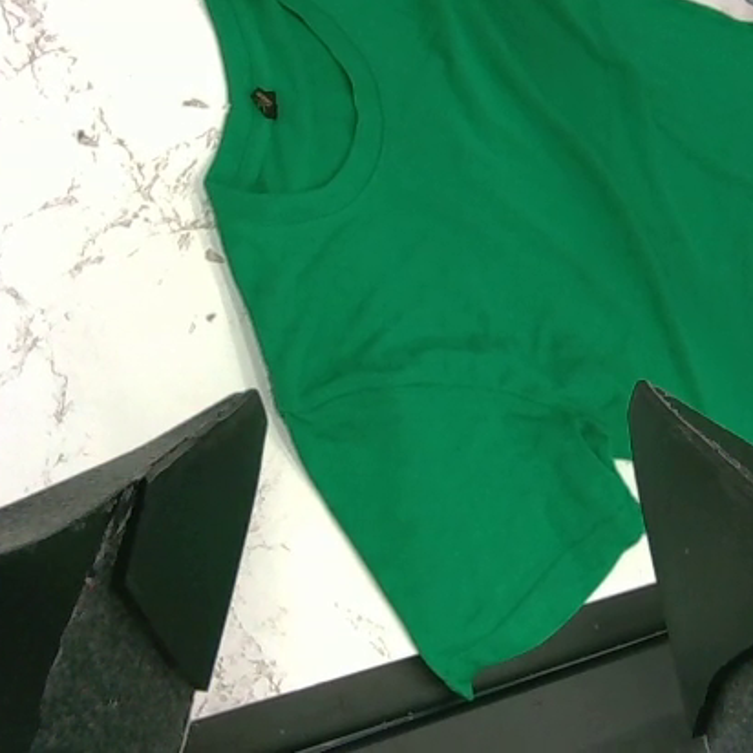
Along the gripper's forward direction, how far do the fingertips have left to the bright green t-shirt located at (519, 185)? I'd say 301 mm.
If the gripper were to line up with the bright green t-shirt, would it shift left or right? I'm going with right.
